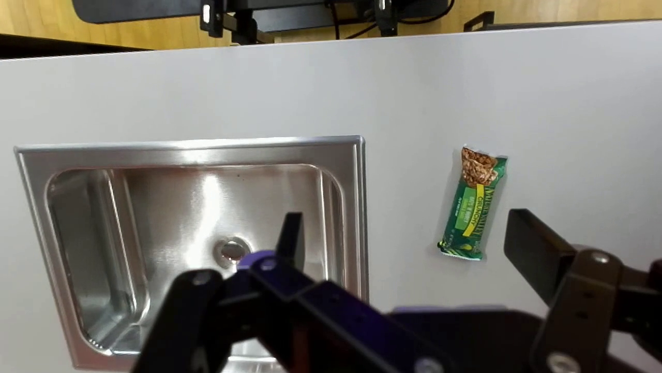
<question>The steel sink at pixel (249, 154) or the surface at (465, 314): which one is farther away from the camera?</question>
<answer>The steel sink at pixel (249, 154) is deeper.</answer>
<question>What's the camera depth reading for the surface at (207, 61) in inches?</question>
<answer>It's 18.3 inches away.</answer>
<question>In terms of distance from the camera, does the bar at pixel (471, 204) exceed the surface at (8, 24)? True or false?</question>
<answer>false</answer>
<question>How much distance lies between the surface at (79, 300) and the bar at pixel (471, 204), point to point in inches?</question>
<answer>That's roughly 23.6 inches.</answer>
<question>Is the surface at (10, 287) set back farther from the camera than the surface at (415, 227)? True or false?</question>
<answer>true</answer>
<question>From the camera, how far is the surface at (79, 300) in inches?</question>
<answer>Roughly 23.3 inches.</answer>
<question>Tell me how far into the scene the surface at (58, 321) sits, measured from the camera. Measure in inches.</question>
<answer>Around 23.8 inches.</answer>
